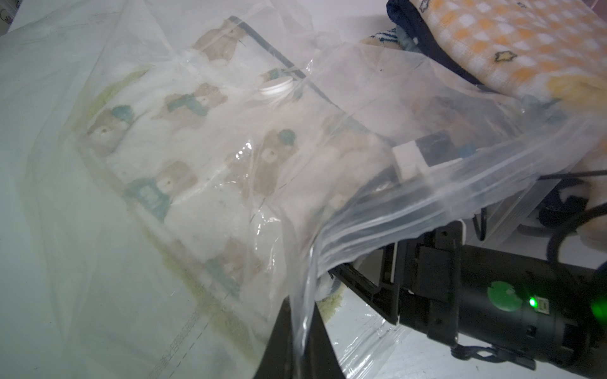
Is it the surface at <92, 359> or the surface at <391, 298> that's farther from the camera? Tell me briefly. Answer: The surface at <92, 359> lies farther out.
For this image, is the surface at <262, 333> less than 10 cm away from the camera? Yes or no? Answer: No.
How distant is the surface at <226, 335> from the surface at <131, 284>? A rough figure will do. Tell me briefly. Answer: Roughly 11 cm in a straight line.
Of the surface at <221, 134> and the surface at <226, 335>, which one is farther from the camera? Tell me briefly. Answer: I'd go with the surface at <221, 134>.
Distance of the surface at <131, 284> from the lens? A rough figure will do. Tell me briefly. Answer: I'd estimate 21 cm.
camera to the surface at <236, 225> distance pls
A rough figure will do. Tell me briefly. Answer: About 22 cm from the camera.
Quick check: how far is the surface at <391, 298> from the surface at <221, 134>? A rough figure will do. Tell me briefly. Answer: roughly 22 cm
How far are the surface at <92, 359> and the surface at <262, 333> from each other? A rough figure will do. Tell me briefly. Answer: Just about 15 cm.
